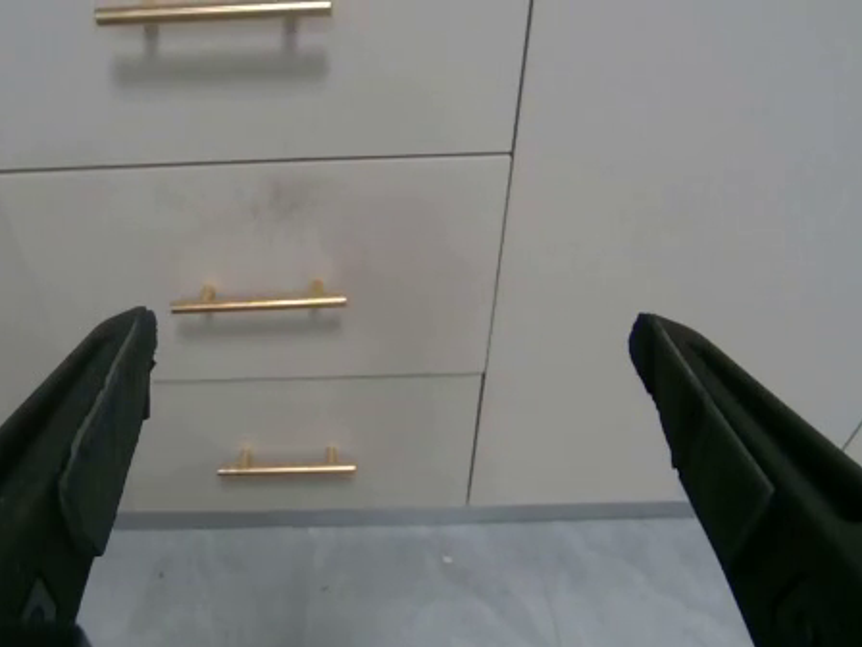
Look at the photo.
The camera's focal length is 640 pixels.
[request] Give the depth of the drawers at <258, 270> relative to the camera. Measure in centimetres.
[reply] 56.6 cm
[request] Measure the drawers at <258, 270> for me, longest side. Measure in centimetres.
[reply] 41.1 cm
